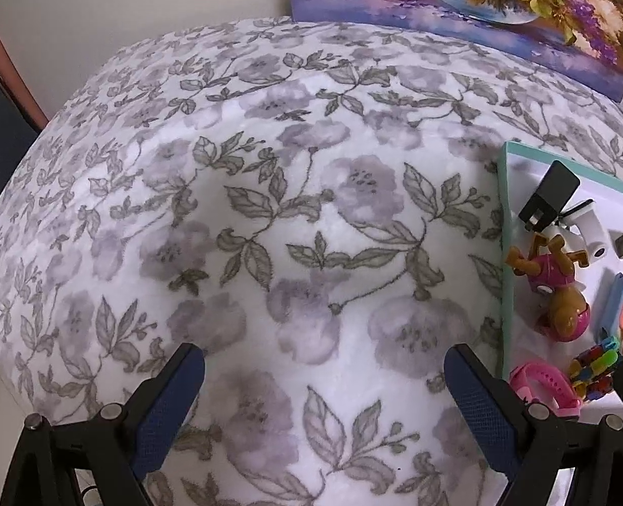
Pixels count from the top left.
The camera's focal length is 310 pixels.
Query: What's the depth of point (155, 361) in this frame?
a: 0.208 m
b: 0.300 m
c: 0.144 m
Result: a: 0.208 m
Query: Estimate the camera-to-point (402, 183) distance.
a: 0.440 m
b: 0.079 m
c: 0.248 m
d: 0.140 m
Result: c: 0.248 m
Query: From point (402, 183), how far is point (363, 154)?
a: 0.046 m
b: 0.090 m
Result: a: 0.046 m
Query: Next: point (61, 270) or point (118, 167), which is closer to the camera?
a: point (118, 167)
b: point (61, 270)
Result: b: point (61, 270)
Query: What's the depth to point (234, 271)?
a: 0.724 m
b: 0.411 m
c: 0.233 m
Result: c: 0.233 m
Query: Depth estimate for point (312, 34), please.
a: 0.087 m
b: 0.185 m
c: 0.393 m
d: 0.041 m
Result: c: 0.393 m
